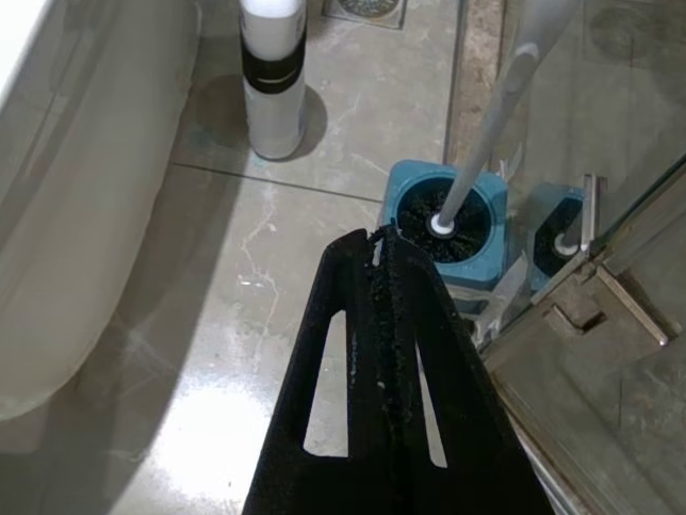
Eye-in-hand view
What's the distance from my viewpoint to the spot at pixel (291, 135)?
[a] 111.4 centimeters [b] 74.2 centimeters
b
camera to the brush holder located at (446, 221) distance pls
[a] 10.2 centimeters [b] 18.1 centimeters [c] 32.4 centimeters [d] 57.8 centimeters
d
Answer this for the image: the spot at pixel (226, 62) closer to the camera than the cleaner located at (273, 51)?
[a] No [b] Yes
a
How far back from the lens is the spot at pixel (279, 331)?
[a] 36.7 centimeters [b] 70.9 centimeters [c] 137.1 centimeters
b
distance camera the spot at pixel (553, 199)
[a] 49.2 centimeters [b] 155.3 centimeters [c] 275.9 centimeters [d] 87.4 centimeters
a
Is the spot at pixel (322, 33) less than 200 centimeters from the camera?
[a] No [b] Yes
b
